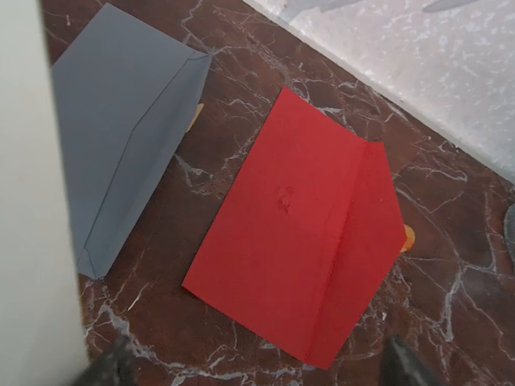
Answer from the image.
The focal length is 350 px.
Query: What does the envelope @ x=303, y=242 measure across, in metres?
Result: 0.144 m
